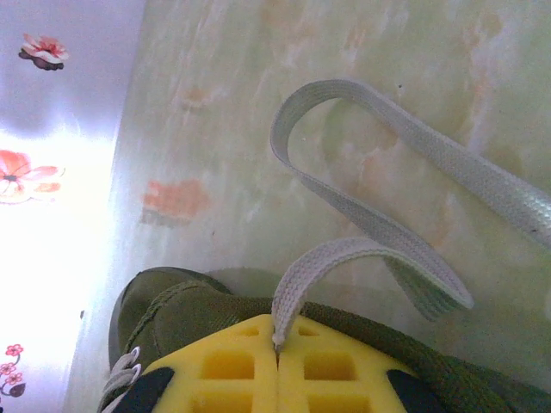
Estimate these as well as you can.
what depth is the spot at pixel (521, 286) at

roughly 0.08 m

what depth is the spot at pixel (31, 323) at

roughly 0.49 m

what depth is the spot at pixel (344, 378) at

roughly 0.07 m

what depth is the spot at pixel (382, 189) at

roughly 0.11 m

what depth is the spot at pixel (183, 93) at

roughly 0.28 m

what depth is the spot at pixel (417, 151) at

roughly 0.10 m

